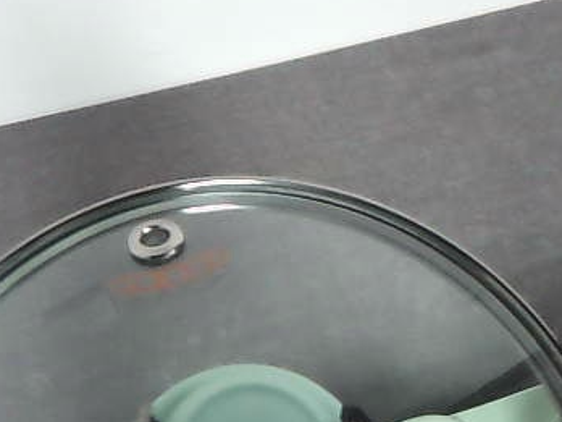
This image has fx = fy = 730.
Is it more than 33 centimeters from the camera to the spot at pixel (96, 50)?
=> yes
I need to know which is nearer the camera, the spot at pixel (278, 413) or the spot at pixel (522, 335).
=> spot at pixel (278, 413)
Is distance camera to the spot at pixel (41, 212) smaller than 110 centimeters?
=> yes
In this picture, how far from the camera is the spot at pixel (406, 144) (centimetres)? Leave out the unit.
=> 56.4
Give me the range from the camera to the spot at pixel (194, 251). [centimetres] Leave out the unit.
=> 17.5
